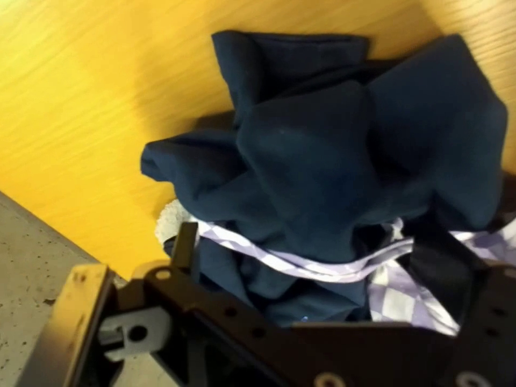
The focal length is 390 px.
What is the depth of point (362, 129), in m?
0.152
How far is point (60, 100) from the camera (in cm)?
24.6
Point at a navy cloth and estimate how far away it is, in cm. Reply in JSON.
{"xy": [358, 119], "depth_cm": 15.1}
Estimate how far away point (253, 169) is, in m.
0.163
